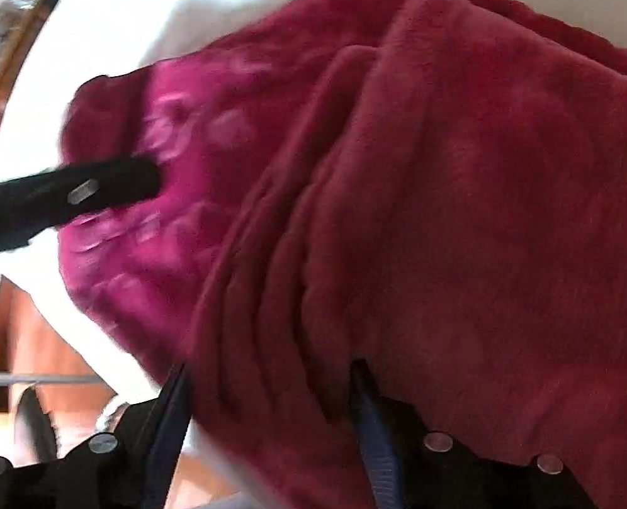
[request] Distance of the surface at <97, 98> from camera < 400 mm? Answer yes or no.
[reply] yes
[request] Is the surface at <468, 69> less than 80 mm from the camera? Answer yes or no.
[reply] no
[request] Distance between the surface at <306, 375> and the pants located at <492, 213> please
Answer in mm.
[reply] about 89 mm
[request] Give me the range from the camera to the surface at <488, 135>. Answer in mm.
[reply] about 133 mm
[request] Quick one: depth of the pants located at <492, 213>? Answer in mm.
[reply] about 133 mm
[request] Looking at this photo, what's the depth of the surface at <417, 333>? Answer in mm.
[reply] about 135 mm
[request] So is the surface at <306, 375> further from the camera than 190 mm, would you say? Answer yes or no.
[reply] no
